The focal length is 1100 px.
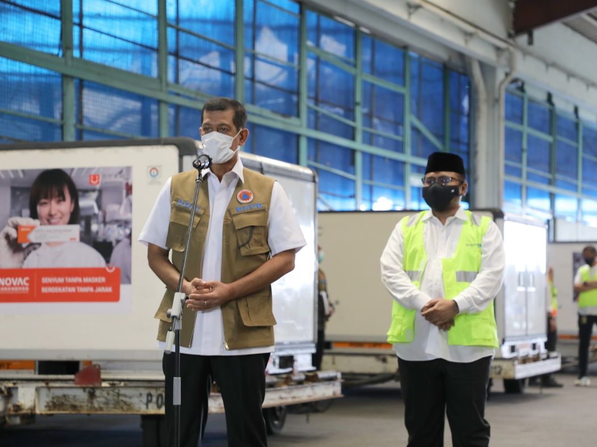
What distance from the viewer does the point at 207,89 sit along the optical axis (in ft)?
62.3

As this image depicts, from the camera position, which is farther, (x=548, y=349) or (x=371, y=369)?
(x=548, y=349)

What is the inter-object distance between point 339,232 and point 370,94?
430 inches

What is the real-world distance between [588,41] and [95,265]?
26.5m

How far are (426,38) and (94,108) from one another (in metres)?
12.1

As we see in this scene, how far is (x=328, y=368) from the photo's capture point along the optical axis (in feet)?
46.0

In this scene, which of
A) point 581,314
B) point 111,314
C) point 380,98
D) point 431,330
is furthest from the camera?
point 380,98

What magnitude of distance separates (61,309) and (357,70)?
53.0 feet

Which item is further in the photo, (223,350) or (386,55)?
(386,55)

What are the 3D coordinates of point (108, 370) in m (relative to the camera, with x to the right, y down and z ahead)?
(-1.47, 1.14, 8.53)

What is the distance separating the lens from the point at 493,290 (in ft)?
19.5

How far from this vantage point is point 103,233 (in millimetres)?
8548

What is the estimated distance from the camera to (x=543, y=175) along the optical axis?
32739 mm

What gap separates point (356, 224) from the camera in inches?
555

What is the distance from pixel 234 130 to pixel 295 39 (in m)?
17.5

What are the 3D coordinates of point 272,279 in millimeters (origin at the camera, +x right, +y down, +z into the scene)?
(-110, 235, 4614)

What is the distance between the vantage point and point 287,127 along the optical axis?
2117 cm

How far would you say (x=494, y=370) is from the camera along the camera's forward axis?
1424 cm

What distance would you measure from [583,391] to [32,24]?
9478 millimetres

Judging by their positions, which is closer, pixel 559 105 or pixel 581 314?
pixel 581 314

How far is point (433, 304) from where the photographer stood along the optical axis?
5.77 m

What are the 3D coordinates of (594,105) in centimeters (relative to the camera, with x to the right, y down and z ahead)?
(906, -362, 3370)

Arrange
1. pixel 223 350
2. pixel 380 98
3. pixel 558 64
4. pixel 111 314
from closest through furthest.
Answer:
pixel 223 350, pixel 111 314, pixel 380 98, pixel 558 64
